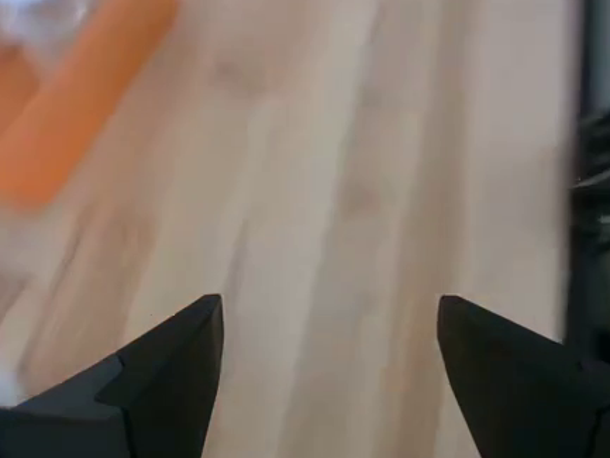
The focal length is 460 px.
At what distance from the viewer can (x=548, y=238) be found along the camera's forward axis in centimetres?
32.7

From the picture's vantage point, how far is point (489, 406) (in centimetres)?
8.5

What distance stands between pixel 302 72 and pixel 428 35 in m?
0.109

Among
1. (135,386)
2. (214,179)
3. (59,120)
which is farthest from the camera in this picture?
(214,179)

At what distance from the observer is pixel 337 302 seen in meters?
0.288

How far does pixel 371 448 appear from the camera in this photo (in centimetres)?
26.6

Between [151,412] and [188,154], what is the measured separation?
9.92 inches

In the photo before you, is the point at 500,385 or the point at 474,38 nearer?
the point at 500,385

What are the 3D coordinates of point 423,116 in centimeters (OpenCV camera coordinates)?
(8.6, -8.2, 33.7)

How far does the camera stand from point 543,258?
0.321m

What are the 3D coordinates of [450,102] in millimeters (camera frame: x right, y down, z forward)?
(108, -95, 344)

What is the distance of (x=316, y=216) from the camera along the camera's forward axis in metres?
0.302

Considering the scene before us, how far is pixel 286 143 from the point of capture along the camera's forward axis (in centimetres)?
31.4

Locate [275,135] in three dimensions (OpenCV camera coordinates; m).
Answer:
(-0.020, -0.064, 0.314)

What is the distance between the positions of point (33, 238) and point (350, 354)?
0.203 meters

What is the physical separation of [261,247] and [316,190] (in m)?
0.054

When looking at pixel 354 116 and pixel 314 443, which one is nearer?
pixel 314 443

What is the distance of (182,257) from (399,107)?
0.188m

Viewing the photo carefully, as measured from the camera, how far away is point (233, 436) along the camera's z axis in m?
0.255

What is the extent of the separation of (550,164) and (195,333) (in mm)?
339

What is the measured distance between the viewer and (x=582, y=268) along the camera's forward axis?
29.1cm

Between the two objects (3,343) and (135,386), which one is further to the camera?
(3,343)

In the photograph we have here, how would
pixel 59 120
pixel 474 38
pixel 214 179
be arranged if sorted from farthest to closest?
pixel 474 38
pixel 214 179
pixel 59 120
